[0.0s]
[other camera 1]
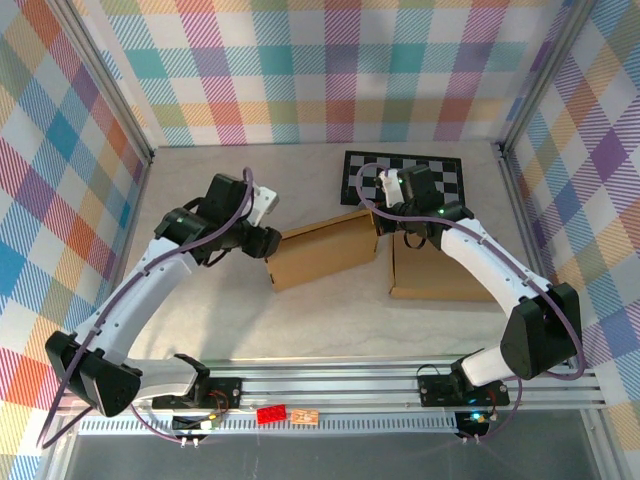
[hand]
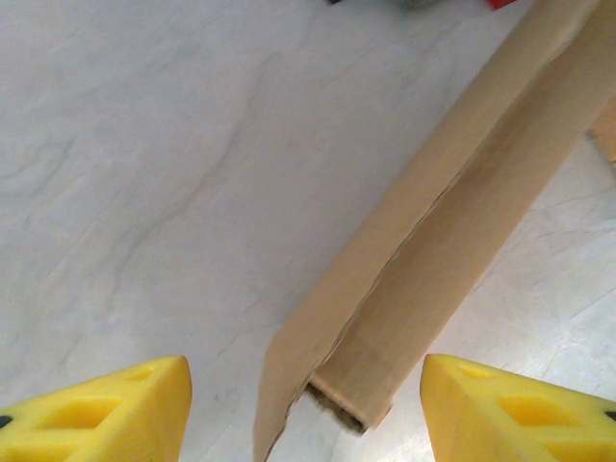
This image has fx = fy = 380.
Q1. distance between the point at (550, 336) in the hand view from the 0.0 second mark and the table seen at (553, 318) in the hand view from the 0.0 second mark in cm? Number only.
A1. 1.6

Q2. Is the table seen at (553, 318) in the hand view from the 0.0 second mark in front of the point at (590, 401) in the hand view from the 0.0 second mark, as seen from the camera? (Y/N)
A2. N.

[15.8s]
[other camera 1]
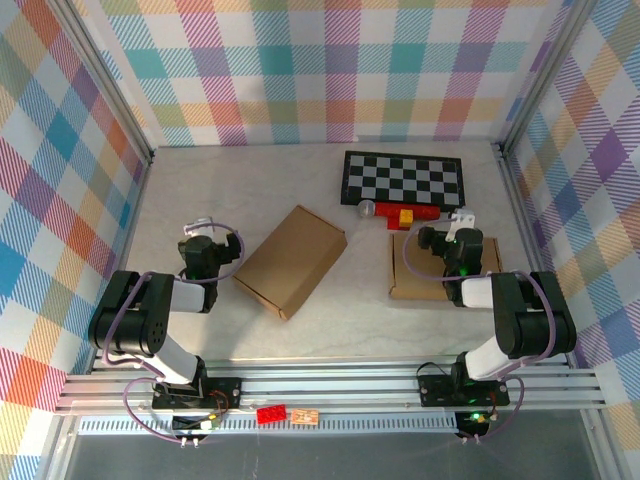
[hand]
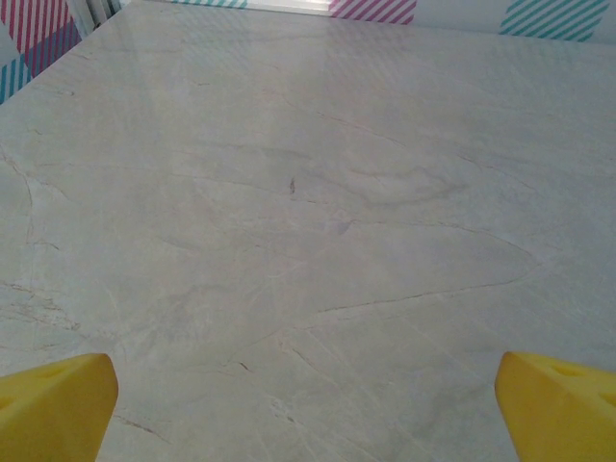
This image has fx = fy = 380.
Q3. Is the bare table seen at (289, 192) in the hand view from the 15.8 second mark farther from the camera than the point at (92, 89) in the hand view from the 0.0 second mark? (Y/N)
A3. N.

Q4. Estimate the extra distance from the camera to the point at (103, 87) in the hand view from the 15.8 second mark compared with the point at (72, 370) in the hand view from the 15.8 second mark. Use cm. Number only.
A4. 21.1

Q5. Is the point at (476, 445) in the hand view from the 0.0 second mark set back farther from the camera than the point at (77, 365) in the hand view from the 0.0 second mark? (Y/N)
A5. N.

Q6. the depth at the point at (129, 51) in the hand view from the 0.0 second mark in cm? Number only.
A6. 35.9

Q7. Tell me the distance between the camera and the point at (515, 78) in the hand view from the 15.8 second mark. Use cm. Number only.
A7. 31.7

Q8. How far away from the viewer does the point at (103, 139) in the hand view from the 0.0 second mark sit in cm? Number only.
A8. 34.4

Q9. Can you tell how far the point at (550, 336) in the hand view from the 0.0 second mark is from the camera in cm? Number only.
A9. 30.9

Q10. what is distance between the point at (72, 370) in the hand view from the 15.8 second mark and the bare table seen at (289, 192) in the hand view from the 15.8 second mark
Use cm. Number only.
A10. 15.6

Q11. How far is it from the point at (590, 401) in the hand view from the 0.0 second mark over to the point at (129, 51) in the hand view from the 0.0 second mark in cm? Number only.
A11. 41.7

